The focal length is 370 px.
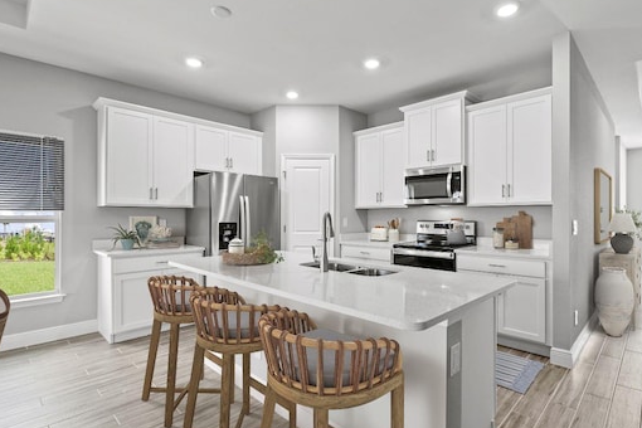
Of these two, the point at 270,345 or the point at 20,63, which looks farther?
the point at 20,63

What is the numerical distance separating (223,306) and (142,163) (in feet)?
9.87

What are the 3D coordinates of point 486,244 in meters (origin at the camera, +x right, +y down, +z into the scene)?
(1.90, 0.36, 4.11)

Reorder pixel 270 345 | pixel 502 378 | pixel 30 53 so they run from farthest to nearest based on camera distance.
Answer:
pixel 30 53
pixel 502 378
pixel 270 345

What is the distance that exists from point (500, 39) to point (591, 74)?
1307 mm

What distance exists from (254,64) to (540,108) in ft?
9.18

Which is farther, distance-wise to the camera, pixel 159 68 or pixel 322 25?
pixel 159 68

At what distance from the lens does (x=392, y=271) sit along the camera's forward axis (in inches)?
89.5

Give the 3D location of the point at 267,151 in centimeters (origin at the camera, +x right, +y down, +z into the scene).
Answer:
(-73, -85, 515)

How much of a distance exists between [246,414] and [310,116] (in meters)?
3.83

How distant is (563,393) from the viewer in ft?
8.06

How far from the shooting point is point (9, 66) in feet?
11.9

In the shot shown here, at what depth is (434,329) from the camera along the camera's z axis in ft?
4.96

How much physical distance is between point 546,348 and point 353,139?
344 centimetres

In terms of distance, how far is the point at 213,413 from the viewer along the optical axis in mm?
2327

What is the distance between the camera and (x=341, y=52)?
11.4ft

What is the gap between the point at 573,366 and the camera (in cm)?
288

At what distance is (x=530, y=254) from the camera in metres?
3.22

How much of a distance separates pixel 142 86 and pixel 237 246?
286 centimetres

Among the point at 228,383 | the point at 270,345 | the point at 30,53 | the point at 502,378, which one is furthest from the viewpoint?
the point at 30,53

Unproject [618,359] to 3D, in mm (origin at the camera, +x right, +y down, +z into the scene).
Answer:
(2575, 1257, 2999)

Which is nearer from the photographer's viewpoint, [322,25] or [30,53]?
[322,25]

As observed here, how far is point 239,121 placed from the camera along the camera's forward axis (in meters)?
5.40
